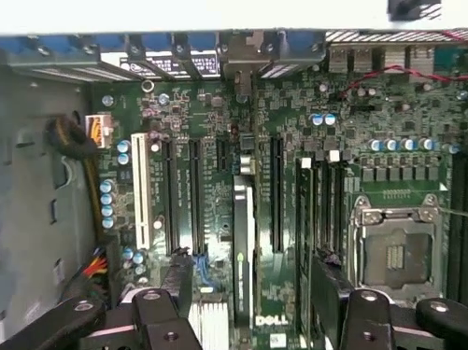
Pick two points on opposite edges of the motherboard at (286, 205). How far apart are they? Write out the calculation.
True size ≈ 27.6 cm
Endpoints: (102, 221), (454, 192)
Size in the image = √((454 - 102)² + (221 - 192)²) = 353 px
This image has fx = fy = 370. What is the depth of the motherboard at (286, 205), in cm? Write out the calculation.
Distance = focal length · true size / size in the image = 370 · 27.6 / 353 = 28.9 cm
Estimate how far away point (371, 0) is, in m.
0.13
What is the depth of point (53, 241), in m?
0.22
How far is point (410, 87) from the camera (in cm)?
28.1
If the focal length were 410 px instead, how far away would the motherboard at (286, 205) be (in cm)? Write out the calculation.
Distance = focal length · true size / size in the image = 410 · 27.6 / 353 = 32.1 cm
